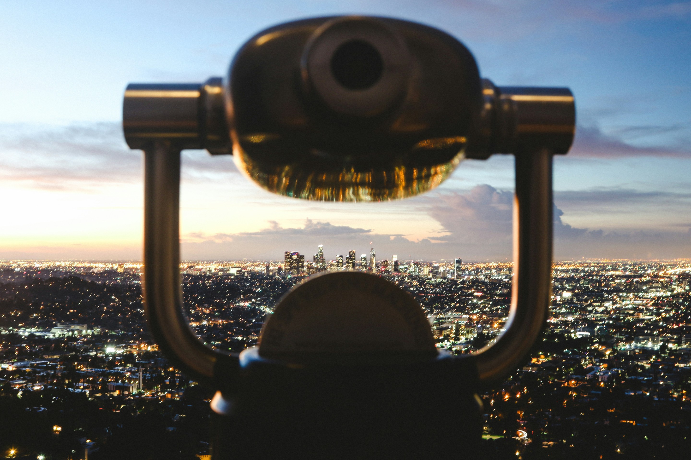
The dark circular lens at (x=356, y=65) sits 55.8 cm from the camera.
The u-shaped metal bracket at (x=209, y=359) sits 73.0 cm from the camera.
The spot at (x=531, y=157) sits 73.4 cm from the camera.
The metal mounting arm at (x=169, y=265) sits 73.5 cm from the camera.
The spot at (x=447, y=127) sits 59.0 cm from the camera.
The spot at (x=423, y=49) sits 58.9 cm from the camera.
